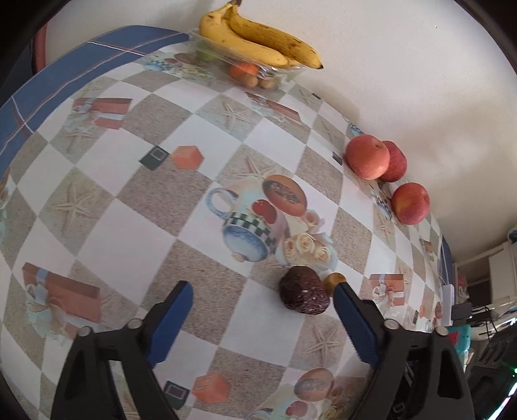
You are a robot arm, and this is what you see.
**Question:** Confirm or deny: the dark wrinkled fruit located at x=302, y=293 is wider than 8 centimeters. Answer in JSON.
**Answer:** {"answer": false}

